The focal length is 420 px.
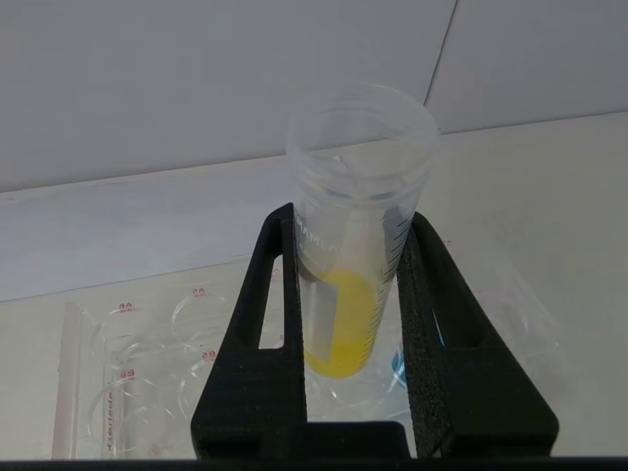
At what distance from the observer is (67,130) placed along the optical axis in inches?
13.03

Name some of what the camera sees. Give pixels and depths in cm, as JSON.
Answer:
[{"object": "rack", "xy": [112, 366], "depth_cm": 26.5}, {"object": "yellow tube", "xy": [354, 261], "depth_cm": 10.8}]

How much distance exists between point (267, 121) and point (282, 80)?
4.1 centimetres

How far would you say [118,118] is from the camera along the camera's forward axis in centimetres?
33.5

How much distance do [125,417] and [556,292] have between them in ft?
1.05

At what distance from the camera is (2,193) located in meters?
0.35

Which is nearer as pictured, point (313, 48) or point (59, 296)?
point (59, 296)

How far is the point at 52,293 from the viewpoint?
0.965ft

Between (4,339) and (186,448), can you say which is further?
(4,339)

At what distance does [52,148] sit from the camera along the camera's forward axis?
33.9 centimetres

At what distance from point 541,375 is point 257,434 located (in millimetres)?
282

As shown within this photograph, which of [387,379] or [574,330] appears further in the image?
[574,330]

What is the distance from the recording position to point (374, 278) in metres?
0.12

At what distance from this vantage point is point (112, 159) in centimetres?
36.3

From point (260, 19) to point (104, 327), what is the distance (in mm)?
243

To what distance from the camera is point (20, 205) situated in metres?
0.34

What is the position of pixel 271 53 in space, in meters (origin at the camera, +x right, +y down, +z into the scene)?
(-0.033, -0.143, 0.329)

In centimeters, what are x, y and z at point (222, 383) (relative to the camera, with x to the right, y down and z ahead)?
(-1.6, 2.6, 7.4)
